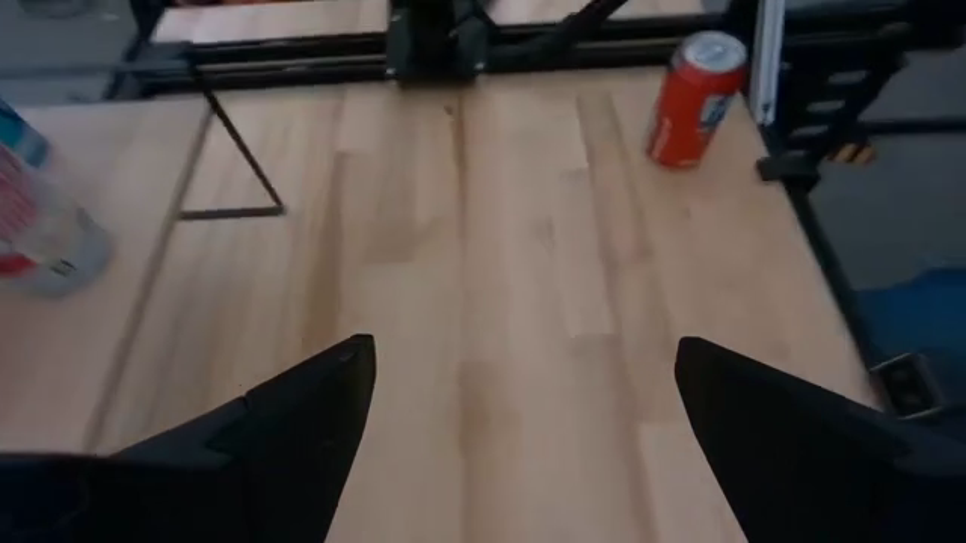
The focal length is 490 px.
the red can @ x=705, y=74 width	6 centimetres
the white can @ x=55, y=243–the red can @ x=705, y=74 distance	48 centimetres
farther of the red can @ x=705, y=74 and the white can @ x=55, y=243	the red can
